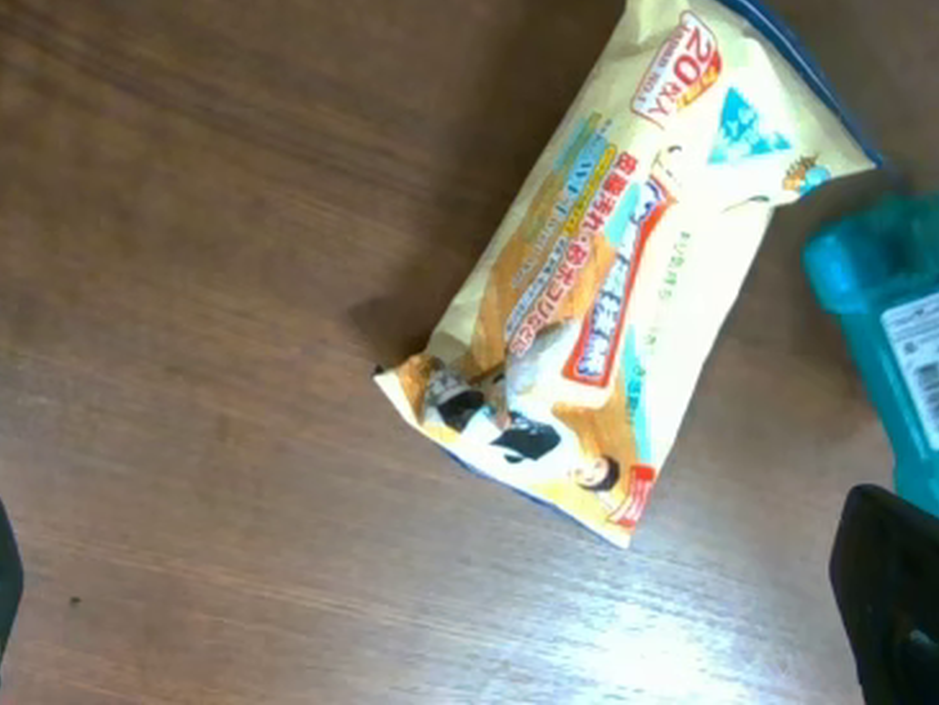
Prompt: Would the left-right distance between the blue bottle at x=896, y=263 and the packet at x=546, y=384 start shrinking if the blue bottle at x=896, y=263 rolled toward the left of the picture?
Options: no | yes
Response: yes

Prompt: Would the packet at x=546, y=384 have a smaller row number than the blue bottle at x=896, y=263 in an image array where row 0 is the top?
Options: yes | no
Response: no

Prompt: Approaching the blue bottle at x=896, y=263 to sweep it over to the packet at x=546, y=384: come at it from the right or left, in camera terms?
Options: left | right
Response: right

